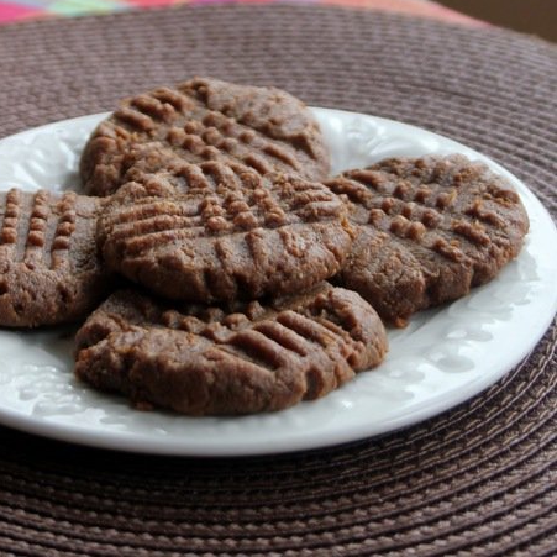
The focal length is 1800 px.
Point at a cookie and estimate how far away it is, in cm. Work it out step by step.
Location: (229, 351)
Endpoints: (75, 361), (387, 343)
Size in pixels = √((387 - 75)² + (361 - 343)²) = 313 px
True size ≈ 7.0 cm
Depth = focal length × true size / size in pixels = 1800 × 7.0 / 313 = 40.3 cm
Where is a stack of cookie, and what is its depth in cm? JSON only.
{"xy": [216, 251], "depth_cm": 42.2}
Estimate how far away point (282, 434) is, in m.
0.393
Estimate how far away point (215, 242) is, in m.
0.425
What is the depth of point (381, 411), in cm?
40.0
